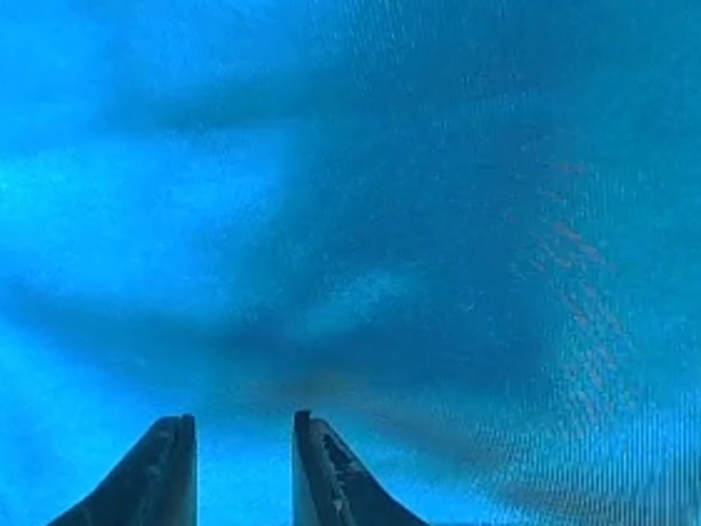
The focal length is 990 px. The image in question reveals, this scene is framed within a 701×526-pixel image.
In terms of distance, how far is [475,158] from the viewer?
12.5 cm

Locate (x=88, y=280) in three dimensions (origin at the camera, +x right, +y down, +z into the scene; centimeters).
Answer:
(-4.1, 0.3, 15.2)

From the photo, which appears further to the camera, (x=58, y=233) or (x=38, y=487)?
(x=38, y=487)

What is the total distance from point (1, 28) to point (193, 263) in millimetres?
42

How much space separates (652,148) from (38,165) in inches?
3.29

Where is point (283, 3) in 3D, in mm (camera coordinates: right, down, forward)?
(-8, -31, 118)

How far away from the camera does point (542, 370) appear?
0.142 m

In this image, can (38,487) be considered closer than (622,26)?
No

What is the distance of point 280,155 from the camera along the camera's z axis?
13.1 cm

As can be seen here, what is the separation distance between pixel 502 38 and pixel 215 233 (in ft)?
0.162

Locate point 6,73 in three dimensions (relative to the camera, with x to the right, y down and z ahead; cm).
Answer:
(-4.8, -2.6, 13.3)

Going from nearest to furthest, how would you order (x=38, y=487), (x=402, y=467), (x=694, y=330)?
(x=694, y=330) < (x=402, y=467) < (x=38, y=487)

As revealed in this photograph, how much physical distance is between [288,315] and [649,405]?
2.08 inches

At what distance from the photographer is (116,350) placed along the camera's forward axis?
0.160 metres

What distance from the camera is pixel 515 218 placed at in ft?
0.424

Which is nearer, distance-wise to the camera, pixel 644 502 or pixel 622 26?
pixel 622 26

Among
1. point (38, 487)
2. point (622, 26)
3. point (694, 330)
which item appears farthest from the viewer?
point (38, 487)

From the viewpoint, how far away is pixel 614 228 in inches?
5.00

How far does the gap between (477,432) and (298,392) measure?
0.094ft

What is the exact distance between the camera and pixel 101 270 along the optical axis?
150 millimetres

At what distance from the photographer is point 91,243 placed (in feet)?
0.483

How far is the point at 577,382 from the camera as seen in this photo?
0.466 feet
